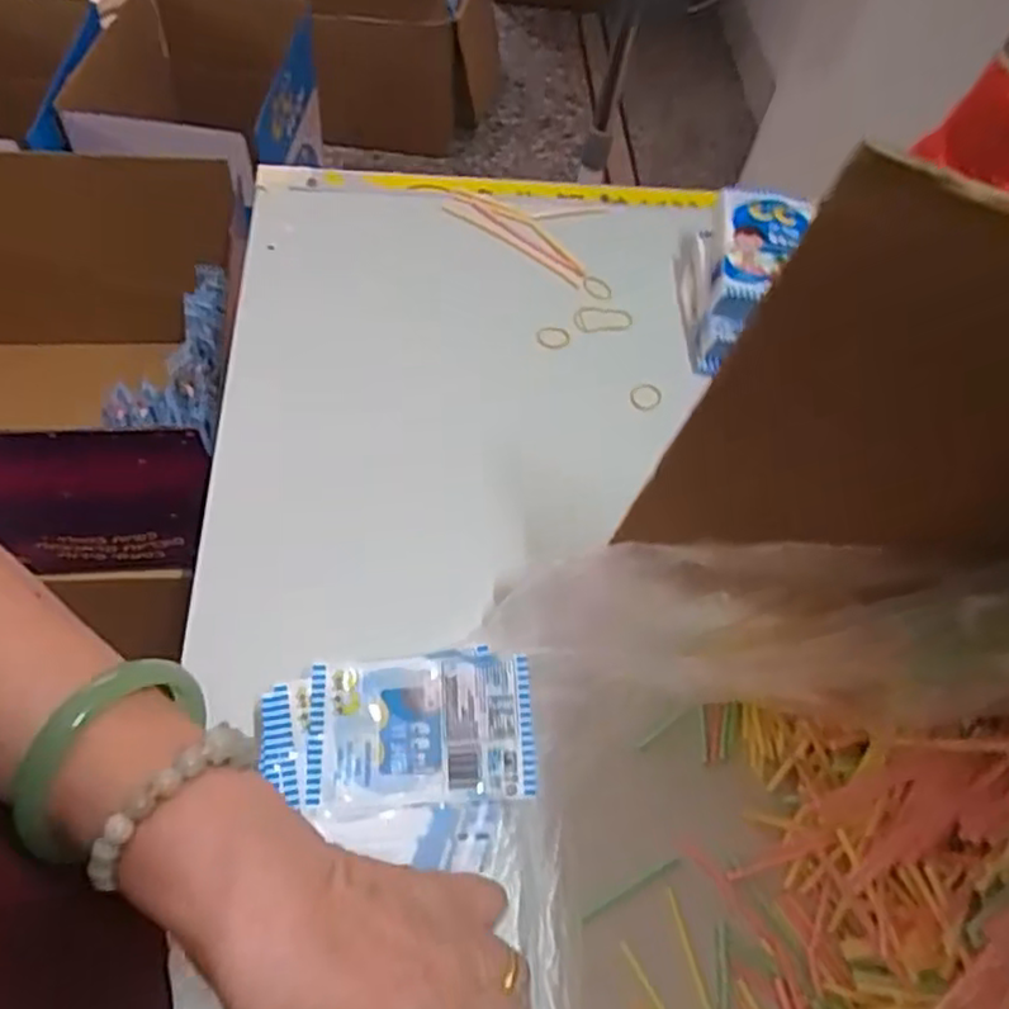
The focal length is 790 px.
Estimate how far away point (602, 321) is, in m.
0.557
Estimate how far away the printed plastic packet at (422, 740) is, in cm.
37.1
